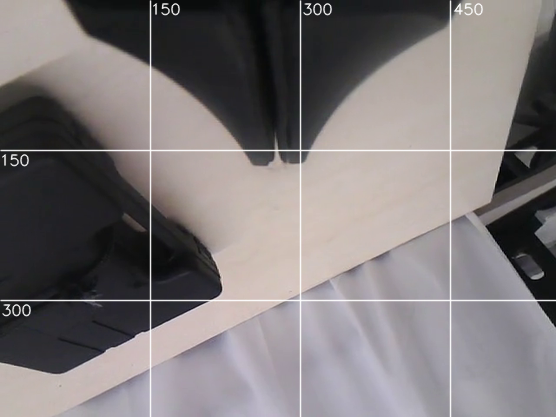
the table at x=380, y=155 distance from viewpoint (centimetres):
45.6
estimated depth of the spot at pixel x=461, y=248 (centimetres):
63.6
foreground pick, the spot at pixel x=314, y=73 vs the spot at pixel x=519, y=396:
spot at pixel x=314, y=73
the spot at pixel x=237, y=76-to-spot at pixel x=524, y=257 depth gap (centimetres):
67.7
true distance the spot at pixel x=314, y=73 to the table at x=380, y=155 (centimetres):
40.2
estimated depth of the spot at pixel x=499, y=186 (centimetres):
71.8
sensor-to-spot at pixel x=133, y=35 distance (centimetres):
5.6
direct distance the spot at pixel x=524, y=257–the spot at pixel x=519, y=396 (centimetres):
30.5
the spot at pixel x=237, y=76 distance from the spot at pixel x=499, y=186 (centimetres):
74.8
